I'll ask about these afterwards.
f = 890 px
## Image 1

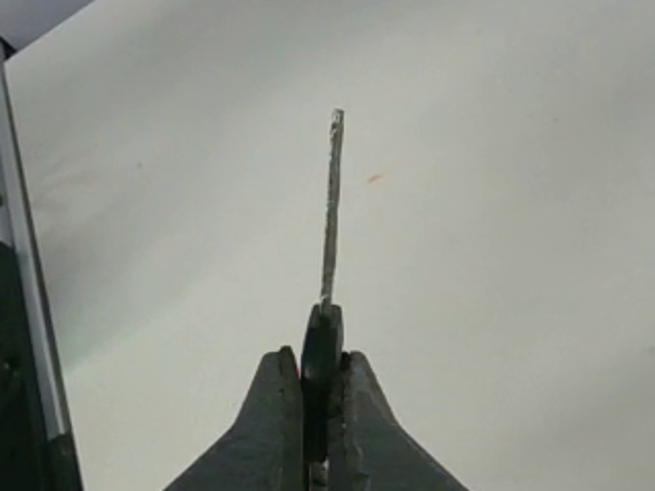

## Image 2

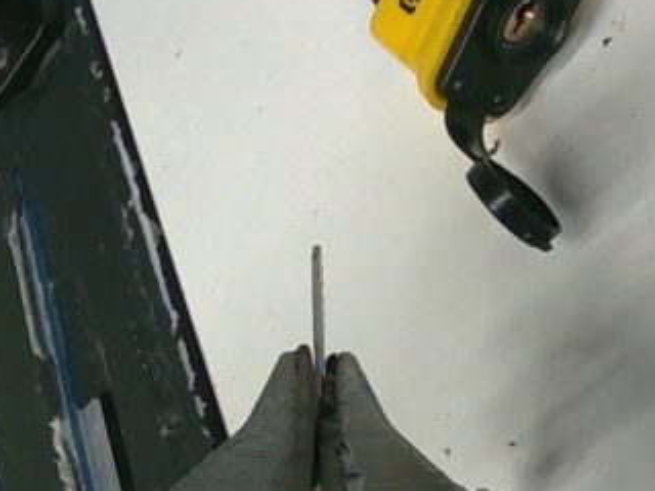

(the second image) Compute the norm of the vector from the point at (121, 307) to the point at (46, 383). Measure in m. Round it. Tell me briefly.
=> Around 0.05 m.
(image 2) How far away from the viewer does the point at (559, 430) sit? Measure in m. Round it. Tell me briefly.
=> Approximately 0.18 m.
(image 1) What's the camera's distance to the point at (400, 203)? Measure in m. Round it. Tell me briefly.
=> Its depth is about 0.44 m.
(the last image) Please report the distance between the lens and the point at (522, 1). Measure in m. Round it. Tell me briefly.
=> Depth: 0.19 m.
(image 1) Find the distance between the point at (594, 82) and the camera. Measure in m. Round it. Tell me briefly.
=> The depth is 0.43 m.
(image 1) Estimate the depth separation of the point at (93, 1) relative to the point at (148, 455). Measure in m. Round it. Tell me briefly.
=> It's 0.21 m farther away.
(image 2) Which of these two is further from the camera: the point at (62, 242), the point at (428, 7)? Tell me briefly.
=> That's the point at (62, 242).
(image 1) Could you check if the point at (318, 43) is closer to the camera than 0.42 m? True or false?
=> False
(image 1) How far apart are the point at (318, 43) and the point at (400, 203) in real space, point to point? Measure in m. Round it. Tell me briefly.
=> I get 0.13 m.
